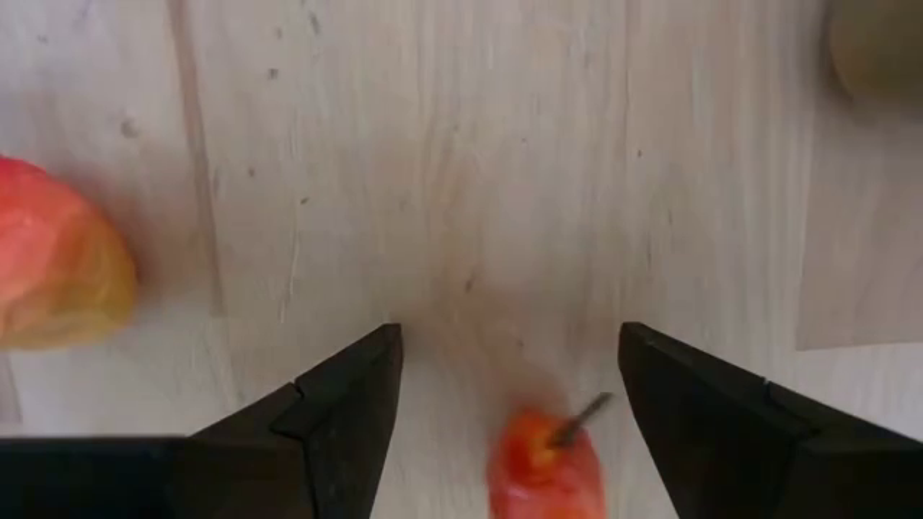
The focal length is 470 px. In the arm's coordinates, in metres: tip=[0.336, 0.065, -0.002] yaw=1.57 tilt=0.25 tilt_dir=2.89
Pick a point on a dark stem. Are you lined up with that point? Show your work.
Dark stem: pixel (566, 434)
Spot straight below the gripper: (507, 338)
Gap right in the picture: about 0.013 m
Gap up in the picture: about -0.022 m
Picture right, in the arm's axes = (cos(yaw), sin(yaw)) = (cos(1.57), sin(1.57)) = (0.001, 1.000)
Picture up, in the arm's axes = (-sin(yaw), cos(yaw)) = (-1.000, 0.001)
Move = gap right * picture right + gap up * picture up = 0.013 * (0.001, 1.000) + (-0.022) * (-1.000, 0.001) = (0.022, 0.013) m
Target = tip + move = (0.336, 0.065) + (0.022, 0.013) = (0.358, 0.078) m
Length of the move = sqrt(0.022^2 + 0.013^2) = 0.026 m
Lined up (within 0.02 m)? 0.026 >= 0.02, so no
